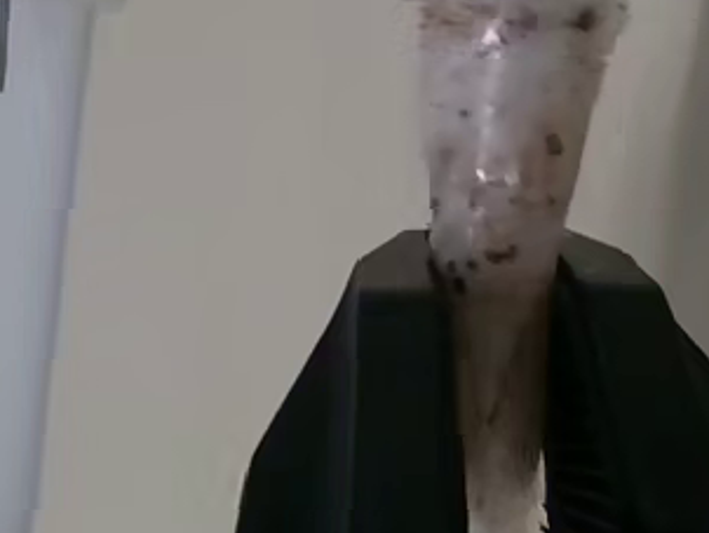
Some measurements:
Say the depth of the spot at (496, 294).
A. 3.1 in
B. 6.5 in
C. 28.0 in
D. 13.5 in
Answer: A.
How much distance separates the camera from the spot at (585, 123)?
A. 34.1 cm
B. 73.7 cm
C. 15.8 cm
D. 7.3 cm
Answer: D.
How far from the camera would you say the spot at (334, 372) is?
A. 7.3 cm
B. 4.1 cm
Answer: A.
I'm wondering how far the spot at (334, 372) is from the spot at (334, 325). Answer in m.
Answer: 0.005 m
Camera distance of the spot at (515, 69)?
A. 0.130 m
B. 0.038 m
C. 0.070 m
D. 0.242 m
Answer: C.
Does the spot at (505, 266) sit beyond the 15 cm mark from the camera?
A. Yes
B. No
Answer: B.
